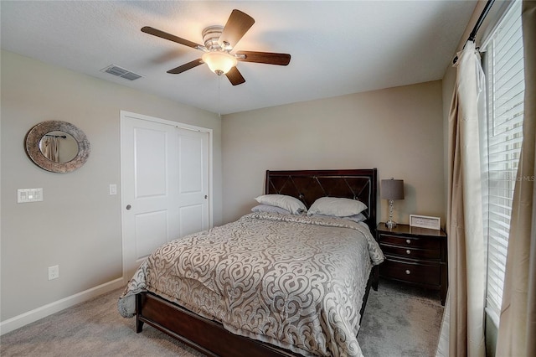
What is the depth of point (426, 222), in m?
2.75
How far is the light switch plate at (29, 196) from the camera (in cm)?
223.6
